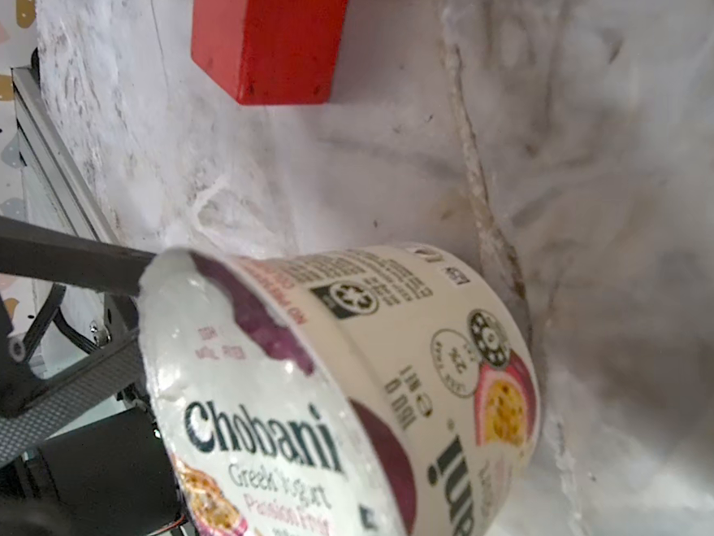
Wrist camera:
camera range to point <98, 398> ... 146 mm
distance from camera to point <660, 193> ... 96 mm
farther one between point <505, 313> and point <711, 285> ... point <505, 313>
point <501, 187> vs point <357, 220> farther ... point <357, 220>
point <98, 398> → point <711, 285> length ... 143 mm
camera depth of point <422, 58> ... 135 mm
direct distance point <357, 220>–point <660, 193> ... 89 mm
